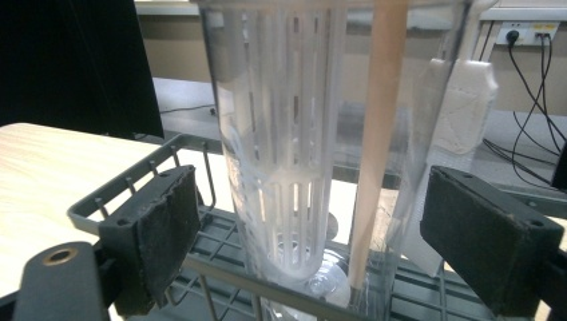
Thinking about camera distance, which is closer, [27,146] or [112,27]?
[27,146]

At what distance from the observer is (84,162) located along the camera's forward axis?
37.7 cm

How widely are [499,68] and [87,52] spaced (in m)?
1.68

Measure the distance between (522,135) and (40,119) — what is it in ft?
6.53

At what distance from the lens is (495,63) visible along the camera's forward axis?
1.23 meters

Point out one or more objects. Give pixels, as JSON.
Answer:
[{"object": "slotted white inner tube", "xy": [288, 154]}, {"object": "clear plastic pitcher", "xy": [321, 134]}, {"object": "pale wooden stick", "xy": [373, 146]}]

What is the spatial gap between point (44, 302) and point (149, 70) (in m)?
1.30

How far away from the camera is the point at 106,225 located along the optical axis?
6.3 cm

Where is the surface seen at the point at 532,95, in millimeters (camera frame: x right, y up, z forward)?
(1054, 272, 1216)

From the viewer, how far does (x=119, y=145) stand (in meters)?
0.41

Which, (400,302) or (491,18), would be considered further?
(491,18)

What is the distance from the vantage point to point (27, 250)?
255 millimetres

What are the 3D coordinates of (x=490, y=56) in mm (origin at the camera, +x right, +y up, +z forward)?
(882, 441, 1228)

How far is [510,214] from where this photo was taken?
0.07 m

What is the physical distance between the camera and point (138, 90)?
4.001ft

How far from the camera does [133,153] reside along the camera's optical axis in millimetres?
393

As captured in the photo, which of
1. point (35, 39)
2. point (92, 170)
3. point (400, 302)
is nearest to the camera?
point (400, 302)

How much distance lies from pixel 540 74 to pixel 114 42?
5.619ft
